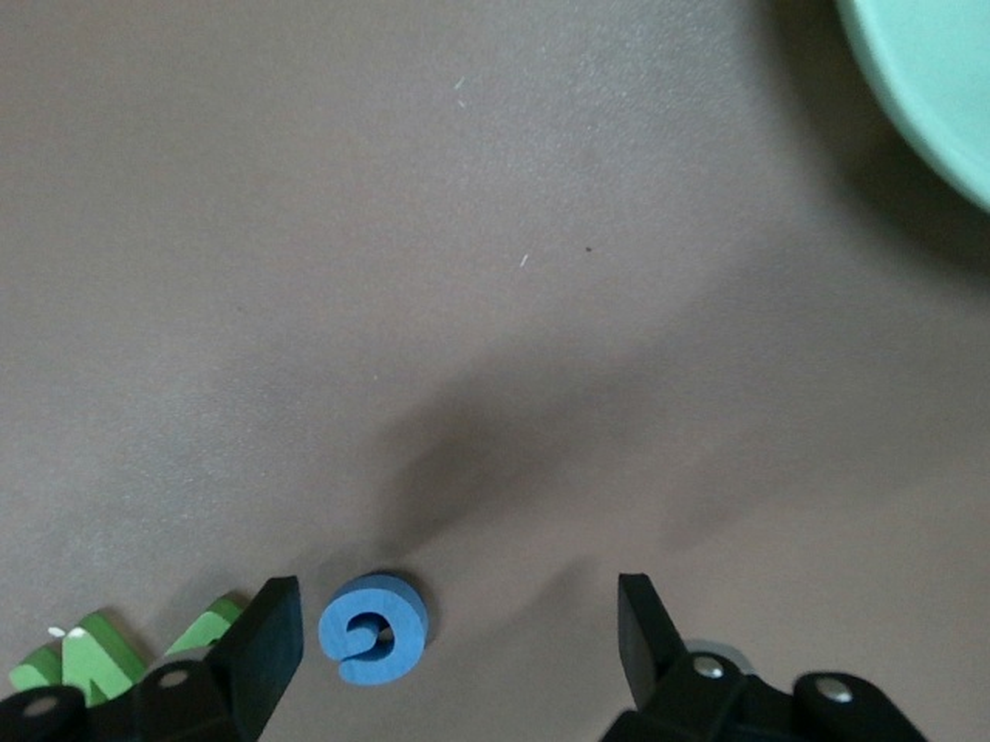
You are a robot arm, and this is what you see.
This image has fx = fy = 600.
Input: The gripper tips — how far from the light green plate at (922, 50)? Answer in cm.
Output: ~18.6 centimeters
